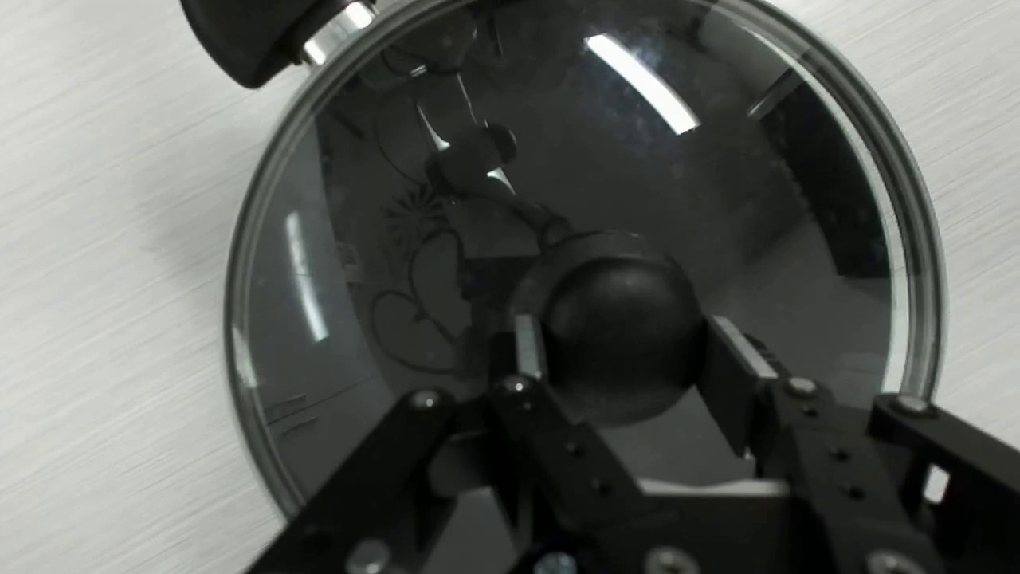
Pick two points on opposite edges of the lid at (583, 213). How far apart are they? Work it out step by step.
Real span ≈ 24.4 cm
Edges: (228, 280), (908, 153)
Span in the image = √((908 - 228)² + (280 - 153)²) = 692 px
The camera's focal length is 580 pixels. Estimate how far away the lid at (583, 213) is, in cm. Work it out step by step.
Distance from the camera = focal length × real span / span in the image = 580 × 24.4 / 692 = 20.5 cm
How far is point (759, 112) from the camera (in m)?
0.210
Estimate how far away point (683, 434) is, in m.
0.214
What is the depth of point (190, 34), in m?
0.305
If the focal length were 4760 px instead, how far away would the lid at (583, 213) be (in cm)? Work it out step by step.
Distance from the camera = focal length × real span / span in the image = 4760 × 24.4 / 692 = 167.8 cm
